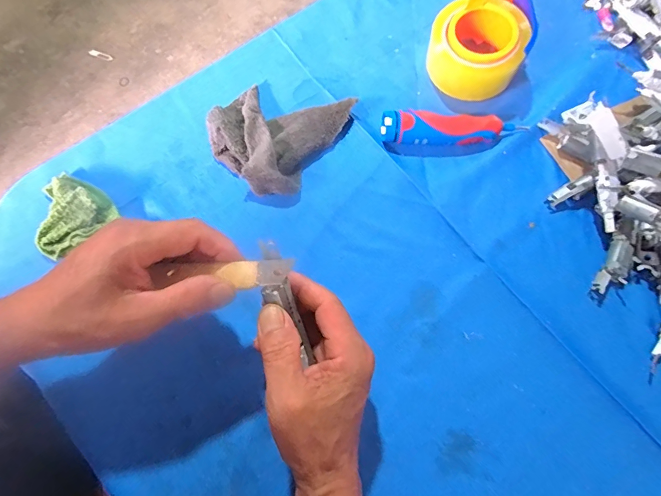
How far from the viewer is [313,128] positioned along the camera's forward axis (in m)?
0.406

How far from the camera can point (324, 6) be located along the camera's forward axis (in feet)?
1.608

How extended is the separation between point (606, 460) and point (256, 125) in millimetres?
440

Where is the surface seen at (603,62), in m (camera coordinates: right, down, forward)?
(0.334, -0.226, 0.482)

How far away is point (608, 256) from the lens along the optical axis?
15.35 inches

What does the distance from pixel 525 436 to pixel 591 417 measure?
64 millimetres

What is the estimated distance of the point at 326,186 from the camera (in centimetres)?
40.5

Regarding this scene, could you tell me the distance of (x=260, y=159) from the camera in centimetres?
38.1

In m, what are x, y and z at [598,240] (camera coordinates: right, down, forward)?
(0.272, -0.008, 0.401)

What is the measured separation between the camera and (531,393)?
346 millimetres

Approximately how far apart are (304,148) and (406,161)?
109 mm

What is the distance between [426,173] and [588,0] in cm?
35.6

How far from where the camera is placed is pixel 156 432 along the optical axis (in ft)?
1.051

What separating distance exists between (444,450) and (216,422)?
7.47 inches

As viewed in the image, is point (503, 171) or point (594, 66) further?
point (594, 66)

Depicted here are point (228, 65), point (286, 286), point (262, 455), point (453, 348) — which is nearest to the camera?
point (286, 286)

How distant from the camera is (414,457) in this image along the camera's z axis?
1.063ft

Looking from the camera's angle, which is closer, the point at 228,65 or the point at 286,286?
the point at 286,286

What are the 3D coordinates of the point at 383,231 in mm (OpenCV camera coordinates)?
(52, -16, 391)

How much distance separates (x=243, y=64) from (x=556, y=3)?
0.414 meters

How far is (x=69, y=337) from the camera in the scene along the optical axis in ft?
0.776

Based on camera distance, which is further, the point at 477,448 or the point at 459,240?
the point at 459,240

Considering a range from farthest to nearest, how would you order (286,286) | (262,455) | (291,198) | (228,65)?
(228,65)
(291,198)
(262,455)
(286,286)
